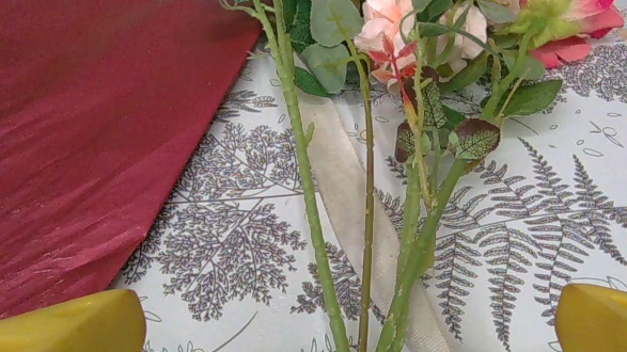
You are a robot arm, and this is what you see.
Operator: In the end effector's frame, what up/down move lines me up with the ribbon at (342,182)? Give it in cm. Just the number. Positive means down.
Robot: 3
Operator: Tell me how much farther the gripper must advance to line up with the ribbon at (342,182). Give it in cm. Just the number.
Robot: 11
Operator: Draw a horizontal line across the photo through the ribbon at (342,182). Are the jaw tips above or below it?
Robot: below
